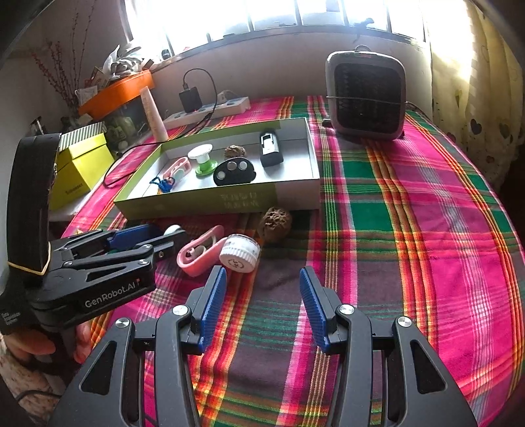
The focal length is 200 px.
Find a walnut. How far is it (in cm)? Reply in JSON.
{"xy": [274, 227], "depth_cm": 15.2}
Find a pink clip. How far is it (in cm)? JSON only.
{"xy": [199, 255], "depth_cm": 16.0}
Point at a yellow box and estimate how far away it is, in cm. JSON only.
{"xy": [94, 153], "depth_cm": 37.0}
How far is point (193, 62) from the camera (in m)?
0.473
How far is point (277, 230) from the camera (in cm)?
15.3
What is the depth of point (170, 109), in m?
0.594
